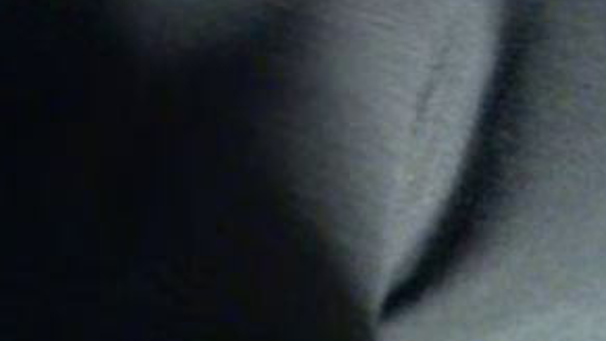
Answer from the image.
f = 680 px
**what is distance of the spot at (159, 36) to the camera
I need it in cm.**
around 8.5 centimeters

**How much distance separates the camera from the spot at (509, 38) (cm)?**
around 12.4 centimeters

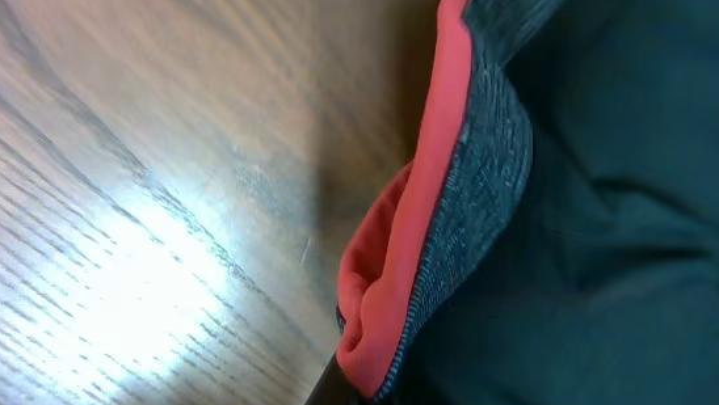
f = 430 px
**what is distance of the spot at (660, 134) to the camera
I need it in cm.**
around 19.8 centimeters

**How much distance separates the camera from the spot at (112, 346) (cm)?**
around 18.9 centimeters

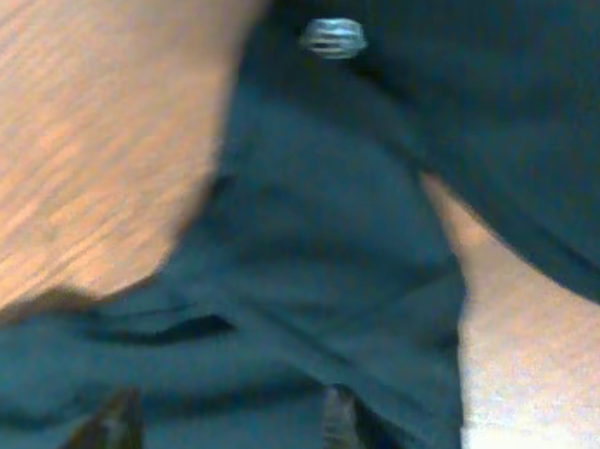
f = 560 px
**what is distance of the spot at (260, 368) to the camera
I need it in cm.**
around 23.7 centimeters

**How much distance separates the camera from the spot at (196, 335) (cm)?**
around 24.0 centimeters

